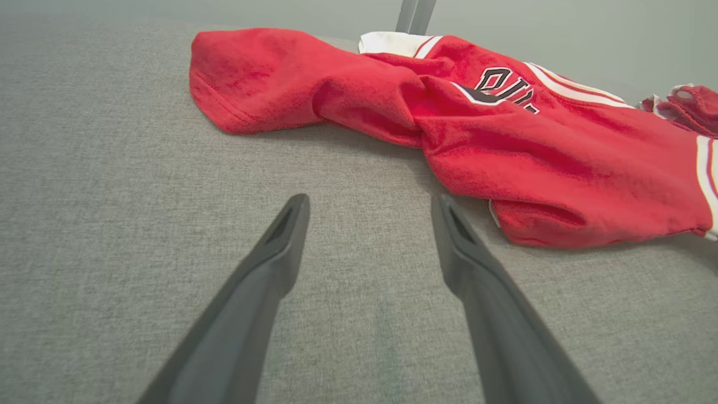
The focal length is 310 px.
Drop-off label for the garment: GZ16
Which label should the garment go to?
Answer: Label GZ16
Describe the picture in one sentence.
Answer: Two dark gripper fingers reach over a grey fabric surface where a crumpled red garment with white trim lies near the far edge.
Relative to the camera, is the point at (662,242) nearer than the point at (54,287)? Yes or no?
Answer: no
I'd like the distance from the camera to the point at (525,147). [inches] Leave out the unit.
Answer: 7.3
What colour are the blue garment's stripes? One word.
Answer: Red
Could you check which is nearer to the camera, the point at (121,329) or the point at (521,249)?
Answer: point at (121,329)
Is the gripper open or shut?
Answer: The gripper is open, with its two fingers apart.
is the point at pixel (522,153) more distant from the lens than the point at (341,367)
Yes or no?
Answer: yes
